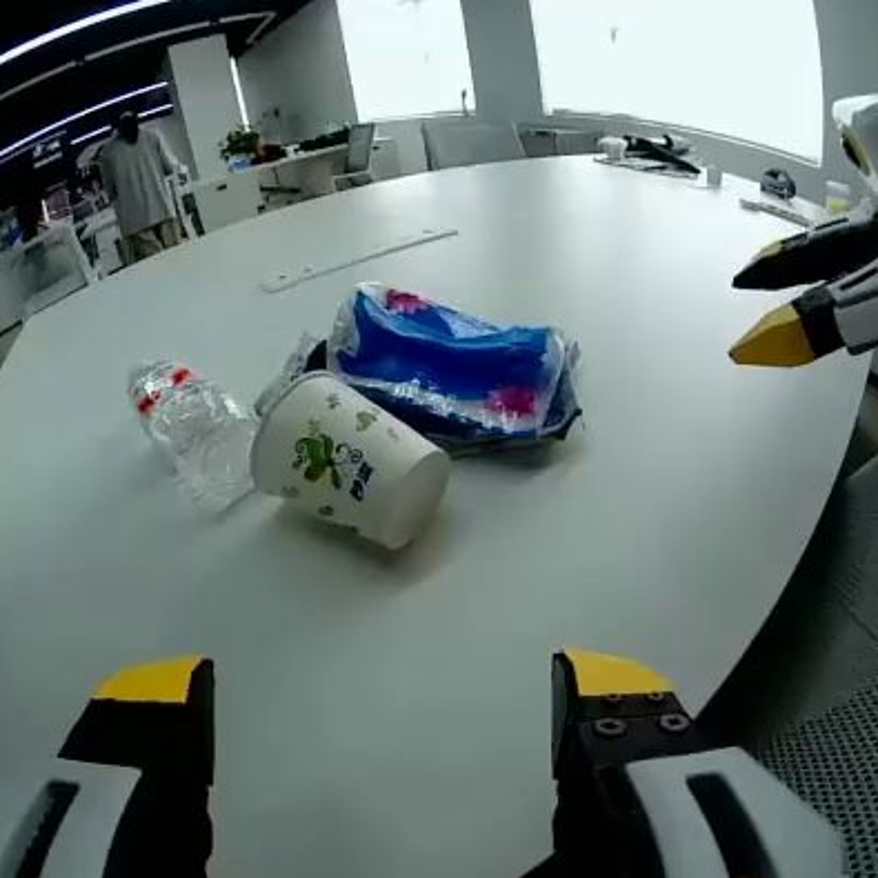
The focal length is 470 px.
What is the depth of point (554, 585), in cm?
20.0
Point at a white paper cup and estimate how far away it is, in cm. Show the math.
Pixel: (336, 456)
Edge pixels: (263, 416), (438, 498)
Span in the image = √((438 − 263)² + (498 − 416)²) = 193 px
Real span ≈ 9.5 cm
Depth = focal length × real span / span in the image = 470 × 9.5 / 193 = 23.1 cm
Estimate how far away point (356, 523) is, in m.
0.213
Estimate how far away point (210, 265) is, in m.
0.711
